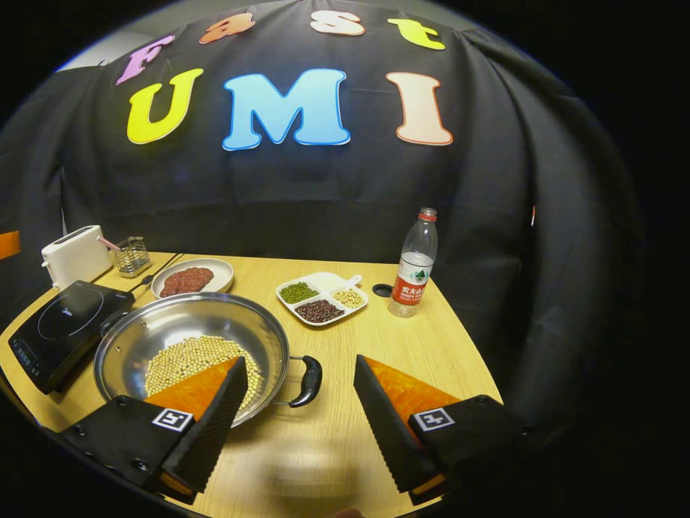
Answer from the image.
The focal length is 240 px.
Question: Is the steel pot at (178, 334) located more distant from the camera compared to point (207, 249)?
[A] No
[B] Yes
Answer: [A] No

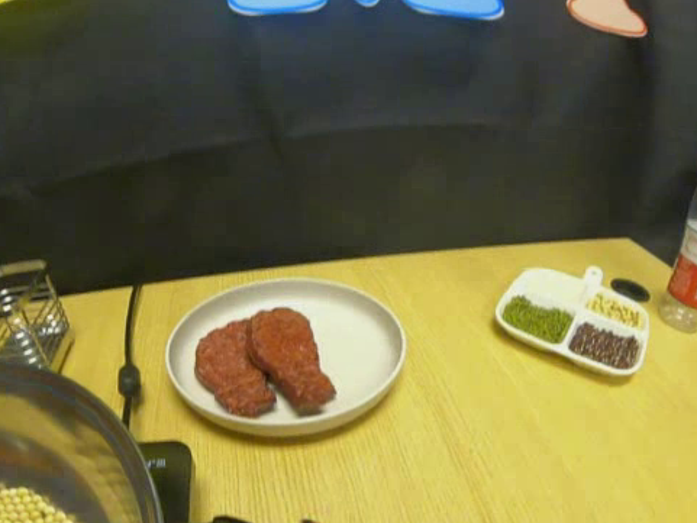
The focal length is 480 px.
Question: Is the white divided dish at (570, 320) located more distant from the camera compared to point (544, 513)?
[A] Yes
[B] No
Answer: [A] Yes

